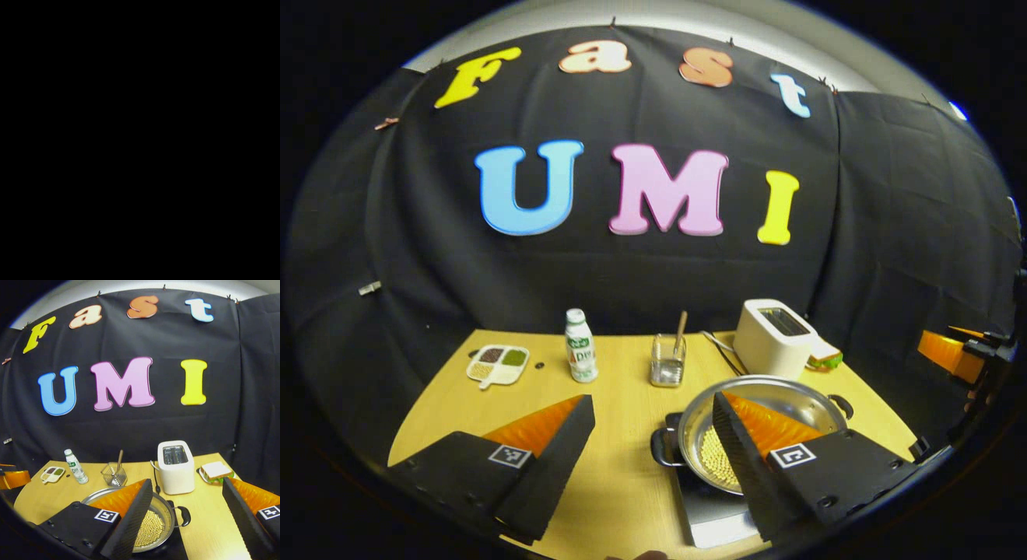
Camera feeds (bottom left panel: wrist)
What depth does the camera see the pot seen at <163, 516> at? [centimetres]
The depth of the pot seen at <163, 516> is 30.5 centimetres.
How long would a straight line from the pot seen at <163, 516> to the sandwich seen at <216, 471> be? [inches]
The vector from the pot seen at <163, 516> to the sandwich seen at <216, 471> has a length of 12.4 inches.
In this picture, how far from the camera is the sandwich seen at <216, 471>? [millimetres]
The range from the camera to the sandwich seen at <216, 471> is 480 millimetres.
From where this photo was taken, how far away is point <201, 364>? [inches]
From where the picture was taken, point <201, 364> is about 31.1 inches away.
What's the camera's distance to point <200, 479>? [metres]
Point <200, 479> appears at a camera distance of 0.527 metres.
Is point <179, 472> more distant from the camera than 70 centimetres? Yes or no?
no
